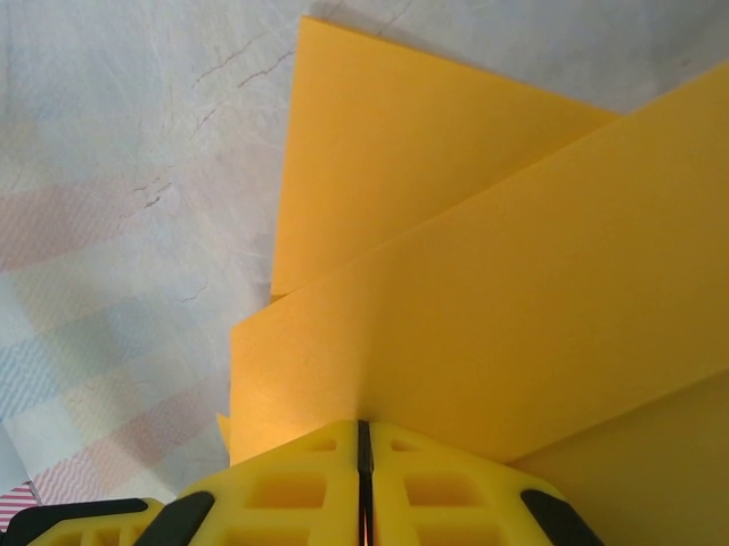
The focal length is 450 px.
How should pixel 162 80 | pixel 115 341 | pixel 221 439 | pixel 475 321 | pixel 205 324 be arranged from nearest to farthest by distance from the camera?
pixel 475 321 → pixel 162 80 → pixel 205 324 → pixel 221 439 → pixel 115 341

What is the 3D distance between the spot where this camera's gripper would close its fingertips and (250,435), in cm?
3.6

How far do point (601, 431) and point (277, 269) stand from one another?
6.1 centimetres

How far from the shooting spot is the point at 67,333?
0.686 feet

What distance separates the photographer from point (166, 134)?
0.101m

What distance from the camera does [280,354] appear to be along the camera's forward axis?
95 mm

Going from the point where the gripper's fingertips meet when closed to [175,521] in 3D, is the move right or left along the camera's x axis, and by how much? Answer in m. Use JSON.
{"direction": "left", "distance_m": 0.025}

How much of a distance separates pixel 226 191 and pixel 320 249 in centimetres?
2.9

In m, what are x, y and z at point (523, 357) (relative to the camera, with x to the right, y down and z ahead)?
(0.023, 0.012, 0.063)

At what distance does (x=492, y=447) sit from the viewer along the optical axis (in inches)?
2.81

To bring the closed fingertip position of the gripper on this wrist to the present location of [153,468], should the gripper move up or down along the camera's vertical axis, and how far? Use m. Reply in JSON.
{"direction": "down", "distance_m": 0.052}

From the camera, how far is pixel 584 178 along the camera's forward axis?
0.050 m

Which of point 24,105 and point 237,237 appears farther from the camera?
point 24,105

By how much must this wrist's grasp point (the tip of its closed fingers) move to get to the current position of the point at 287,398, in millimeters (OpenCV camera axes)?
(-17, -8, 6)

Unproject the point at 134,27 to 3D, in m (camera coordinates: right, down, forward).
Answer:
(-0.048, -0.053, 0.094)

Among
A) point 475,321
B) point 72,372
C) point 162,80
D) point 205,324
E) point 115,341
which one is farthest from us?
point 72,372

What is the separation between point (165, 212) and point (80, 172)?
0.154ft

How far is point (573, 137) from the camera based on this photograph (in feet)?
0.163

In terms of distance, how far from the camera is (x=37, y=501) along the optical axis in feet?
1.763

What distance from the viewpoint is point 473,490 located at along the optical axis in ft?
0.216

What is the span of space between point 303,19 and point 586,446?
7.4cm

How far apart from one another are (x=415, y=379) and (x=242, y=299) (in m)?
0.049

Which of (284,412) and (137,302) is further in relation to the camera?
(137,302)

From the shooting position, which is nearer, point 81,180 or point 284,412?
point 284,412

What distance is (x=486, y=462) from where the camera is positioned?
0.070 meters

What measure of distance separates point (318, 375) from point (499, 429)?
3.7 centimetres

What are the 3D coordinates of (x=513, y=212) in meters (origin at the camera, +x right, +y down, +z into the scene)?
(0.019, -0.008, 0.056)
